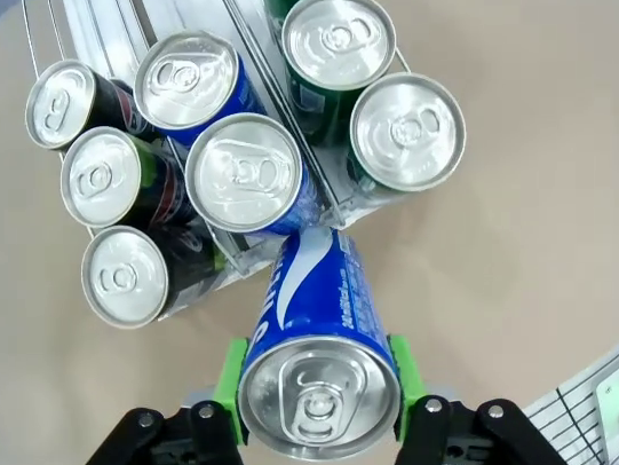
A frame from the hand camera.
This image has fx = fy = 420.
What's the distance to the point at [106, 417] from the camera position, in cm? Use a full sentence.
Answer:
Judging by eye, the point at [106, 417] is 32.7 cm from the camera.
More than 60 cm between the camera and the point at [319, 190]? (yes/no)
Answer:
no
Can you tell how far the point at [68, 377] is from the camera, in cm? Use a full sentence.
Answer:
Judging by eye, the point at [68, 377] is 32.7 cm from the camera.
Are the camera and the point at [32, 6] less than 62 cm apart? (yes/no)
Answer:
yes
What's the distance between the point at [518, 195] and the point at [106, 417], in cm? Use a full sentence.
Answer:
The vector from the point at [518, 195] to the point at [106, 417] has a length of 41.5 cm.
ok so the point at [259, 209] and the point at [518, 195], which one is further away from the camera in this shot
Use a full sentence.
Answer:
When the point at [259, 209] and the point at [518, 195] are compared by camera distance, the farther is the point at [518, 195].
How far is it from the point at [319, 190] over to the point at [61, 458], in cm? Use a full sentence.
Answer:
distance from the point at [319, 190] to the point at [61, 458] is roughly 38.0 cm
How far off is the point at [259, 209] from the point at [32, 6], in cm? Use a full sentence.
Answer:
The Euclidean distance from the point at [32, 6] to the point at [259, 209] measures 38.8 cm.
